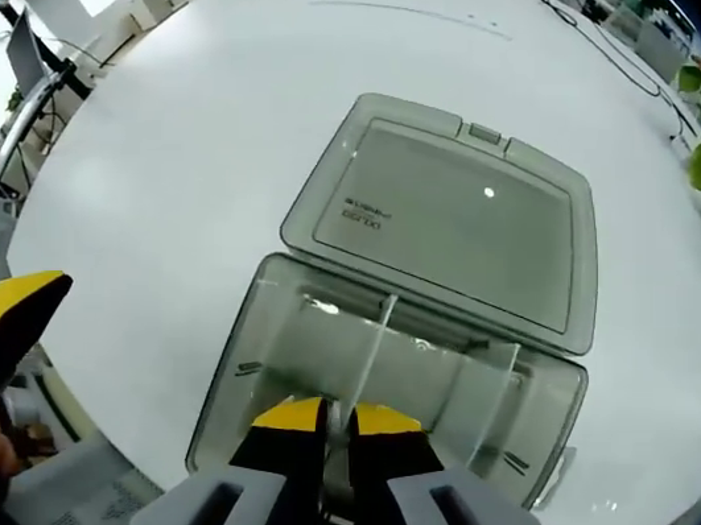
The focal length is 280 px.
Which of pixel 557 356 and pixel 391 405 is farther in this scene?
pixel 391 405

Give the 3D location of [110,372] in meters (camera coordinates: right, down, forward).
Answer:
(-0.192, 0.086, 0.149)

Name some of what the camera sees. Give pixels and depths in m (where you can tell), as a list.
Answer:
- clear divider (372, 356)
- open lid (469, 218): 0.133 m
- open box (242, 348): 0.112 m

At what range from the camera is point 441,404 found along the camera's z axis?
5.15 inches

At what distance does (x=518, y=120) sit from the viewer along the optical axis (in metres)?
0.18

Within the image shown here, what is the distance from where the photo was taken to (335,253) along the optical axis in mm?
125

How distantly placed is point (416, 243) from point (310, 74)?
19.4 cm

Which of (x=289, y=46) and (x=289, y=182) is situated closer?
(x=289, y=182)

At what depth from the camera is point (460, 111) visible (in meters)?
0.19

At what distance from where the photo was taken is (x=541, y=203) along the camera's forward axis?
0.437 feet

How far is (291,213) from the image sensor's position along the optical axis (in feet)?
0.42

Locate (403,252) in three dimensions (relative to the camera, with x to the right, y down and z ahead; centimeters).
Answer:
(2.4, -0.5, 12.6)

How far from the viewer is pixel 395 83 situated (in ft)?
0.66

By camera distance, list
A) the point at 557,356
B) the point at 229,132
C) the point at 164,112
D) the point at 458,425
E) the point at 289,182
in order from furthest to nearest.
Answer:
the point at 164,112 > the point at 229,132 > the point at 289,182 > the point at 458,425 > the point at 557,356

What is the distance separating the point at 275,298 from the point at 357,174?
7.6cm

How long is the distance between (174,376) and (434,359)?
162 mm

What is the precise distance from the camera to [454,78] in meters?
0.20

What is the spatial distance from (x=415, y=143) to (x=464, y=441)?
17.2cm
